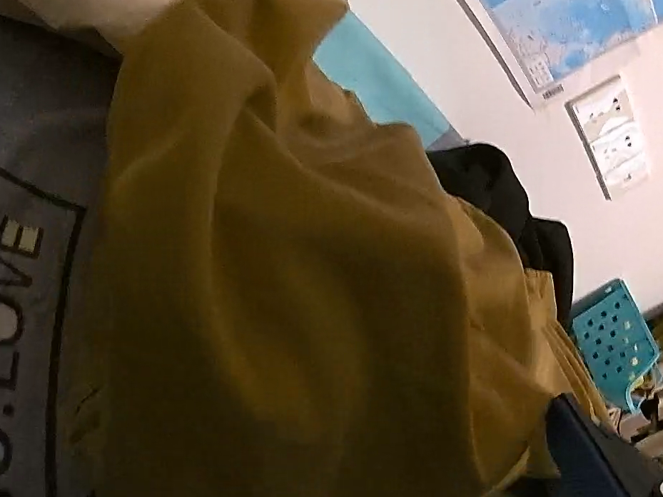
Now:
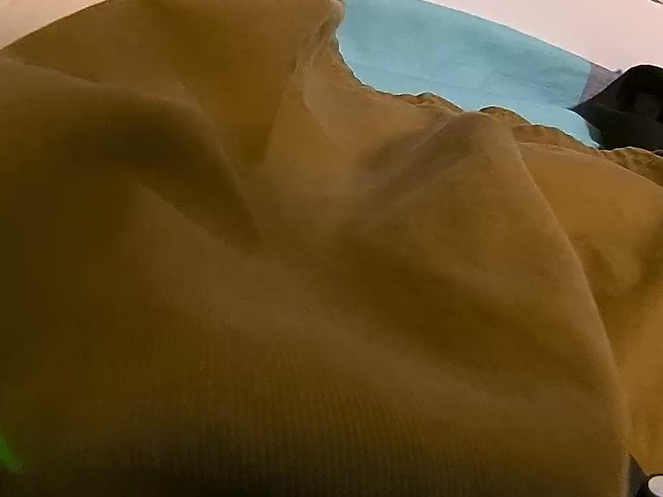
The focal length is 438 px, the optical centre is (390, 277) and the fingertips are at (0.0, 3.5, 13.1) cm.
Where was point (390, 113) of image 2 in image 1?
[337, 97]
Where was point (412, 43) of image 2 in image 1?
[335, 47]
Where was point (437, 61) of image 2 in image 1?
[347, 70]
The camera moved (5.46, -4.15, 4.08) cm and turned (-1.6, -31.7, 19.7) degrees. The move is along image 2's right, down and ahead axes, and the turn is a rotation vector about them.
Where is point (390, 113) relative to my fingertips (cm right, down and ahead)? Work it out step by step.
Same point in image 1: (337, 97)
Lens distortion: small
With the camera's turn undone = (337, 97) rotated by (1.6, 31.7, -19.7) degrees = (520, 60)
Shift in x = 520 - 390 = 130 px
Pixels from centre = 520 - 390 = 130 px
Depth = (focal length * move right - pixels from centre * move ahead) / shift = (438 * 5.46 - 130 * 4.08) / 130 = (2391.48 - 530.4) / 130 = 1861.08 / 130 = 14.3 cm
Right of the camera ~ 0.0 cm
Down from the camera ~ -5.6 cm
From the fingertips = (right, down, depth) - fingertips = (0.0, -5.6, 14.3) - (0.0, 3.5, 13.1) = (0.0, -9.1, 1.2) cm
Between the fingers? no
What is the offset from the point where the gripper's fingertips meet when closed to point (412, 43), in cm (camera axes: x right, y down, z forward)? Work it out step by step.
Same point in image 1: (335, 47)
Lens distortion: too large to triangulate
Estimated depth ~ 28.9 cm
Right of the camera ~ 1.6 cm
Down from the camera ~ -17.2 cm
From the fingertips = (right, down, depth) - fingertips = (1.6, -17.2, 28.9) - (0.0, 3.5, 13.1) = (1.6, -20.7, 15.8) cm
Between the fingers? no
